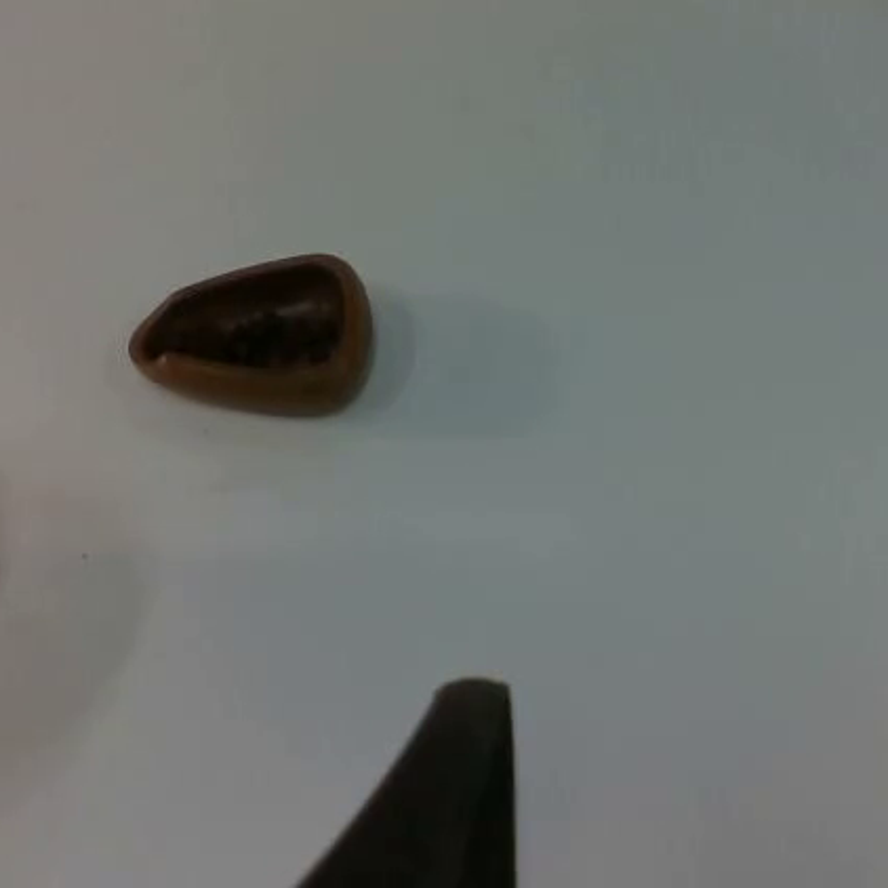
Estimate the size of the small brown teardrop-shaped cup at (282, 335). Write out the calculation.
Physical size: about 9.3 cm
Opposite edges: (133, 335), (371, 335)
Size in the image = 371 - 133 = 238 px
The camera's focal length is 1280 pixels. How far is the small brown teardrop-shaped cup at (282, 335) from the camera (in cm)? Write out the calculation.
Depth = focal length * physical size / size in the image = 1280 * 9.3 / 238 = 50.0 cm
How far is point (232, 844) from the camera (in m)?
0.40
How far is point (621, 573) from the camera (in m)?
0.46
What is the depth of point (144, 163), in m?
0.61
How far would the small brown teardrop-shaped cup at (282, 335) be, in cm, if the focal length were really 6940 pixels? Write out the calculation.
Depth = focal length * physical size / size in the image = 6940 * 9.3 / 238 = 271.2 cm
